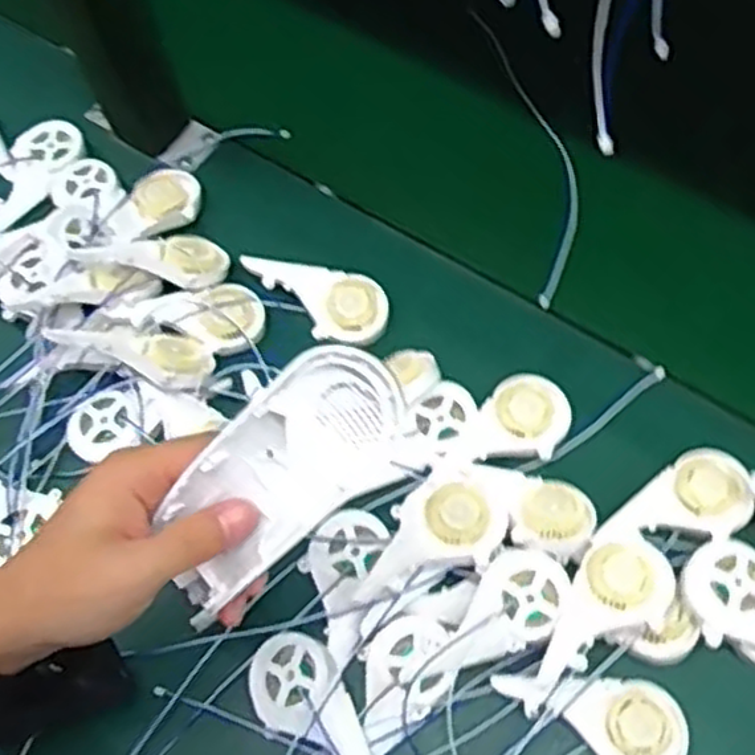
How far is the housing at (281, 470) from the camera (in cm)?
35.3
